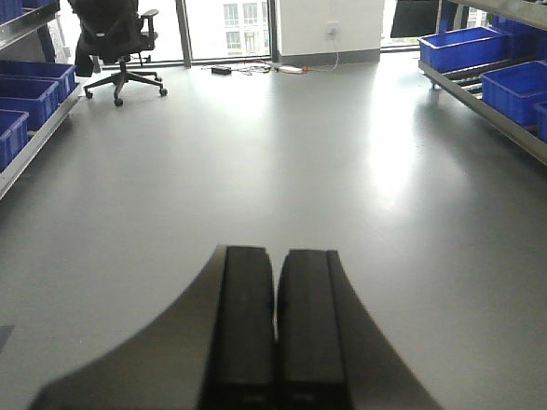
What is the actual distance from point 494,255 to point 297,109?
1.737 meters

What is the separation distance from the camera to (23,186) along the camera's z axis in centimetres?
230.6

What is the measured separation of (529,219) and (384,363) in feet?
6.604

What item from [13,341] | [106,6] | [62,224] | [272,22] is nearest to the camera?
[13,341]

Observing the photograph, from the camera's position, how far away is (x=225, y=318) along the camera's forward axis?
0.092m

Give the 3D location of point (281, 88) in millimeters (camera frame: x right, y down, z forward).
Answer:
(64, -880, 3462)

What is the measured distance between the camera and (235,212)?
201.0cm

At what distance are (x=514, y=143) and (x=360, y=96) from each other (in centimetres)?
111.9

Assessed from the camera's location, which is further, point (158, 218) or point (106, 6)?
point (106, 6)

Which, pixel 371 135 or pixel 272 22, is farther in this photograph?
pixel 272 22

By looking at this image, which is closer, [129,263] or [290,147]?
[129,263]

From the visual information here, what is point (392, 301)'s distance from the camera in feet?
4.953

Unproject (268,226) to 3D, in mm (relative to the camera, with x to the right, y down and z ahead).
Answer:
(-19, 89, 1904)

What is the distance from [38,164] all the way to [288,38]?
2352 mm

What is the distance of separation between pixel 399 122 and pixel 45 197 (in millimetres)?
1984

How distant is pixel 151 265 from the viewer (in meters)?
1.723

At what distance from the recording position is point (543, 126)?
1.989 meters

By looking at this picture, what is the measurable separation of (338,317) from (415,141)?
2.584 meters

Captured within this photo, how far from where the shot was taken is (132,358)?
0.242 ft

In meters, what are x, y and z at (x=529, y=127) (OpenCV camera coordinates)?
(1.159, -0.354, 2.120)

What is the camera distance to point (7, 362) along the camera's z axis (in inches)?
53.64

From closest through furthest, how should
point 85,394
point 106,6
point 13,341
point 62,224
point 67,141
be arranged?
point 85,394
point 13,341
point 62,224
point 67,141
point 106,6

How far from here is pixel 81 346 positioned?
4.623 feet
